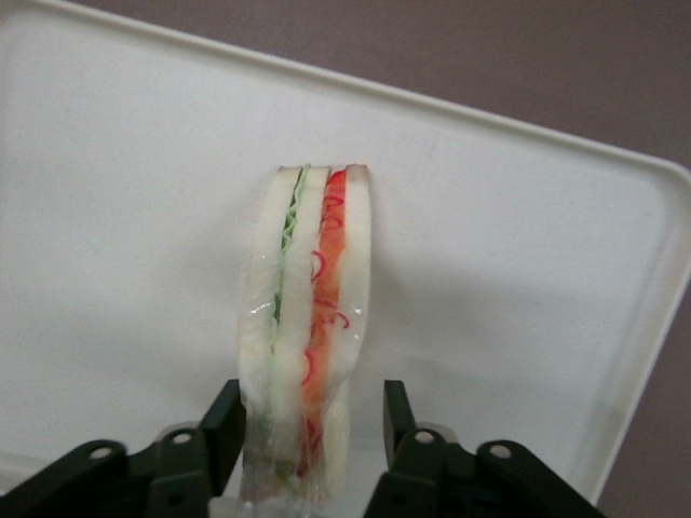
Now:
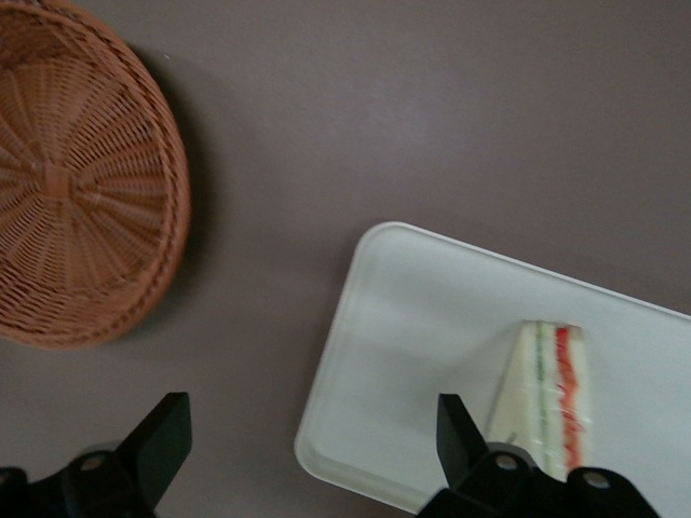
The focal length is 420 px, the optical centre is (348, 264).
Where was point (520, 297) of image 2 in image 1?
[270, 128]
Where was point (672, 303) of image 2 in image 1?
[508, 116]
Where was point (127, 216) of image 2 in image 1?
out of view
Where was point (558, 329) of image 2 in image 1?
[333, 174]
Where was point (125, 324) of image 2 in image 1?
out of view
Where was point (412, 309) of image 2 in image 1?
[94, 168]
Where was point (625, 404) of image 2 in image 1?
[460, 295]
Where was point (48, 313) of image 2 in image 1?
out of view
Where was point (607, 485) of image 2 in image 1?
on the gripper
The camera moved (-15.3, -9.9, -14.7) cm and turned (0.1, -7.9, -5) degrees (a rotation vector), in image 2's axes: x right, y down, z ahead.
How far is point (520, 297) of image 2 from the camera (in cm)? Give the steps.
In image 1: (270, 128)
Lens distortion: small
Without the rotation = (270, 128) rotated by (-0.1, 7.9, 5) degrees = (341, 127)
Parallax in x = 341 − 520 = -179 px
Pixels from centre = 341 − 348 = -7 px
Depth = (focal length × move right − pixels from centre × move ahead) ÷ parallax = (420 × (-15.3) − (-7) × (-14.7)) ÷ (-179) = (-6426 − 102.9) ÷ (-179) = -6528.9 ÷ (-179) = 36.5 cm
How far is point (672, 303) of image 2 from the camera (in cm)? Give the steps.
In image 1: (508, 116)
Lens distortion: small
Without the rotation = (508, 116) rotated by (-0.1, 7.9, 5) degrees = (592, 125)
Parallax in y = 125 − 303 = -178 px
Pixels from centre = 125 − 264 = -139 px
Depth = (focal length × move down − pixels from centre × move ahead) ÷ parallax = (420 × (-9.9) − (-139) × (-14.7)) ÷ (-178) = (-4158 − 2043.3) ÷ (-178) = -6201.3 ÷ (-178) = 34.8 cm
